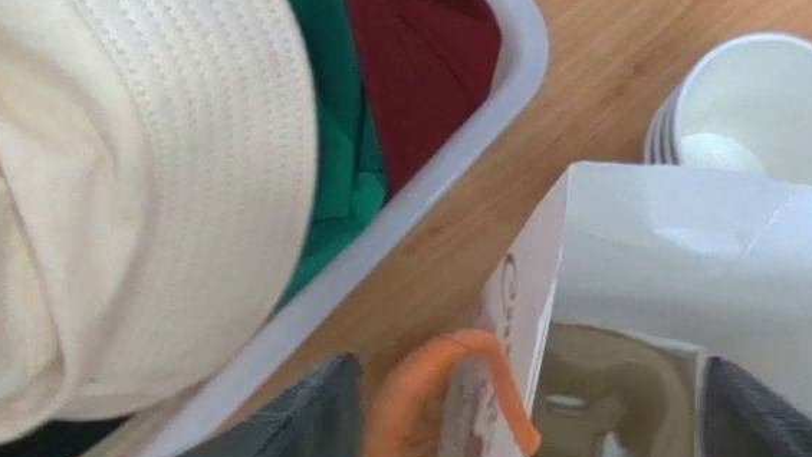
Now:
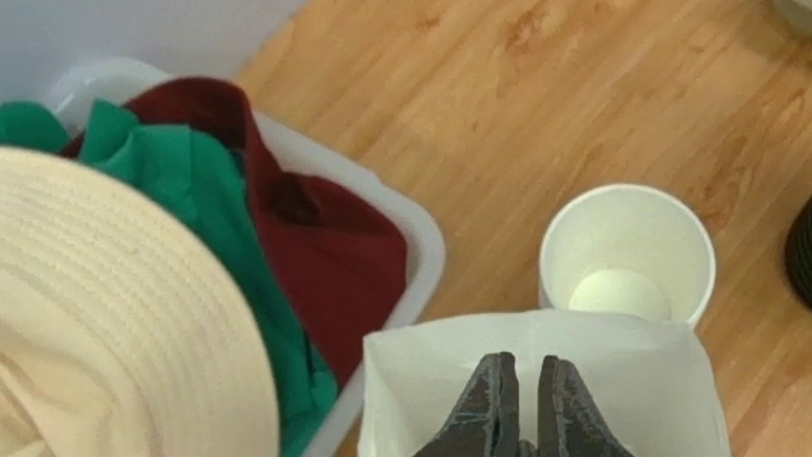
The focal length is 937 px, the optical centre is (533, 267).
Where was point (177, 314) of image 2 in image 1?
[217, 51]
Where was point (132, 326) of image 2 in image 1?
[156, 52]
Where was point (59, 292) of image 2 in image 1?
out of view
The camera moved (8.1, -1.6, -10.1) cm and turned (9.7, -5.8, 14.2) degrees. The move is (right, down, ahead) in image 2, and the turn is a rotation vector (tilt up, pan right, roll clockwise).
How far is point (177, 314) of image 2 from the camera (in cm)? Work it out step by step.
Same point in image 1: (217, 51)
Lens distortion: small
Corrected for the turn = (217, 51) rotated by (-9.7, 5.8, -14.2) degrees = (301, 284)
Disparity in x = 301 - 177 = 124 px
Pixels from centre = 301 - 533 = -232 px
Depth = (focal length * move right - pixels from centre * move ahead) / disparity = (937 * 8.1 - (-232) * (-10.1)) / 124 = (7589.7 - 2343.2) / 124 = 5246.5 / 124 = 42.3 cm
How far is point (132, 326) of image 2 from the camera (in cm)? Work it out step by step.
Same point in image 1: (156, 52)
Lens distortion: small
Corrected for the turn = (156, 52) rotated by (-9.7, 5.8, -14.2) degrees = (247, 299)
Disparity in x = 247 - 132 = 115 px
Pixels from centre = 247 - 533 = -286 px
Depth = (focal length * move right - pixels from centre * move ahead) / disparity = (937 * 8.1 - (-286) * (-10.1)) / 115 = (7589.7 - 2888.6) / 115 = 4701.1 / 115 = 40.9 cm
